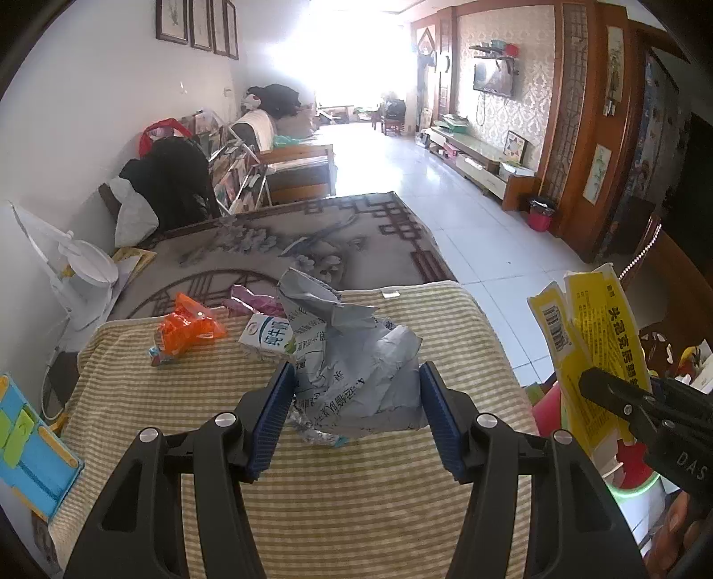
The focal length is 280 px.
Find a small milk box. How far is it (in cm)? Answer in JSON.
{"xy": [267, 336], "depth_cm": 32.9}
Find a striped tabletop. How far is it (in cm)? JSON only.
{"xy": [356, 511], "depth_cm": 21.4}
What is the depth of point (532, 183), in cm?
199.4
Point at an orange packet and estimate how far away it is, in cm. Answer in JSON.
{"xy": [187, 329], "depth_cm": 33.8}
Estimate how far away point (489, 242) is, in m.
1.839
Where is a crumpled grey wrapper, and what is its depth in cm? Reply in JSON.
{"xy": [356, 379], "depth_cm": 9.6}
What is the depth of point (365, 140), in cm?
394.2
